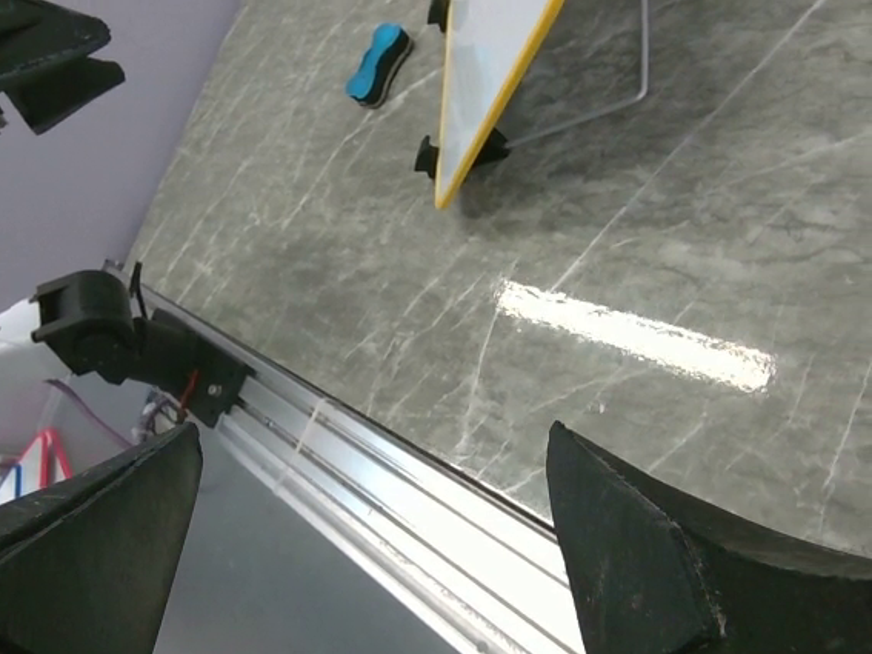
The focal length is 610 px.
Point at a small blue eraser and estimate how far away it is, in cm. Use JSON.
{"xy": [368, 86], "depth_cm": 54.1}
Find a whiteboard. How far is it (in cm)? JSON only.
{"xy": [494, 37], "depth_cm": 34.8}
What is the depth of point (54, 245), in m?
0.78
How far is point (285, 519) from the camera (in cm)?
48.8
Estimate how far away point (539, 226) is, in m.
0.41
